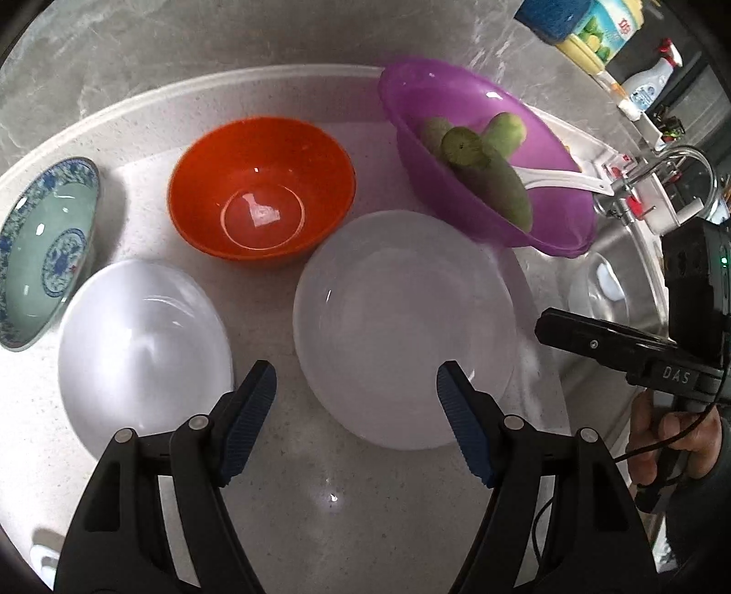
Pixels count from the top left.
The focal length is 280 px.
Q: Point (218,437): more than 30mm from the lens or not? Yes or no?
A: yes
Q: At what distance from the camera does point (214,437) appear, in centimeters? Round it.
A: Maybe 7cm.
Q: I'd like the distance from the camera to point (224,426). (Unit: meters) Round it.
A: It's about 0.07m away.
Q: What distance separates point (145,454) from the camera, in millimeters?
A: That's 56mm.
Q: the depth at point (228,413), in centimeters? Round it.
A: Roughly 8cm from the viewpoint.
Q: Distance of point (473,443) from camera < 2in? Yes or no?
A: no
